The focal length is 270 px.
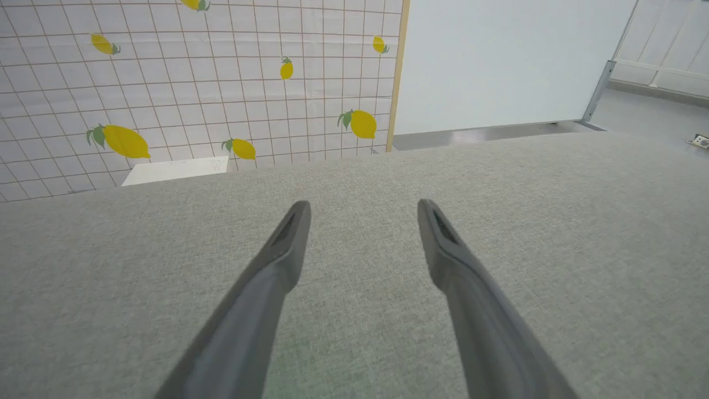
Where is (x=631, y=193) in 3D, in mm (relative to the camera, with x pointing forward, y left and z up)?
(239, -258, -3)

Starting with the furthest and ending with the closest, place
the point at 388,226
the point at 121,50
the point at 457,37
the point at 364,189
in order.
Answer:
the point at 457,37 → the point at 121,50 → the point at 364,189 → the point at 388,226

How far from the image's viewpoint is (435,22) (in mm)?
804

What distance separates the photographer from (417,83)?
89.6 centimetres

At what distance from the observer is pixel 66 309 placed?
0.124 metres

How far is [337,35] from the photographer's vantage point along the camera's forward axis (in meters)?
0.594

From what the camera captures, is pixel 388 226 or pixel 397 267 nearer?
pixel 397 267

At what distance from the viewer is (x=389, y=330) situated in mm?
124

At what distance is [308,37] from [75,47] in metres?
0.431

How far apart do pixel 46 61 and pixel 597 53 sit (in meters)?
1.677

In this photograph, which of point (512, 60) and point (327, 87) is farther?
point (512, 60)

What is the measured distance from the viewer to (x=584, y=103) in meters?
1.174

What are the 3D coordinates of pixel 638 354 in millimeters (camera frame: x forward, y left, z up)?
(116, -132, -75)

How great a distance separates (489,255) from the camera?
0.164 meters

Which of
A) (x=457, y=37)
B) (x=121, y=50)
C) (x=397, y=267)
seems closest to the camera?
(x=397, y=267)

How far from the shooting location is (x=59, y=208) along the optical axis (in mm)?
191

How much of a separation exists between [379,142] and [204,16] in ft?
1.591

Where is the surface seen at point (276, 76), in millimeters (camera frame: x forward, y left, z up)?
(604, 166, 253)

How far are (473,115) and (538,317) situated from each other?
103.5 centimetres

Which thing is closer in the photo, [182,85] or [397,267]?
[397,267]

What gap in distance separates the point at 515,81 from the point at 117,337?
1238mm

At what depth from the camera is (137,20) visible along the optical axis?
482 mm

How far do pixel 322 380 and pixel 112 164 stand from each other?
0.733 meters
